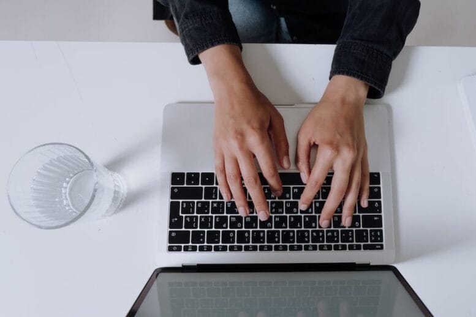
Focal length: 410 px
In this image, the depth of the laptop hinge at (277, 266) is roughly 509 millimeters.
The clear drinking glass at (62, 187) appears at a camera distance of 535 millimeters.
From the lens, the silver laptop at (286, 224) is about 521 millimeters away.
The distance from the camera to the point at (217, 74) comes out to 549 millimeters.
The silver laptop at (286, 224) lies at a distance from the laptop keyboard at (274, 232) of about 18 millimeters.
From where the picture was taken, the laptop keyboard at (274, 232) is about 519 millimeters away.
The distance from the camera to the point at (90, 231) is 528 millimeters.
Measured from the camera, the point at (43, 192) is 526 millimeters away.
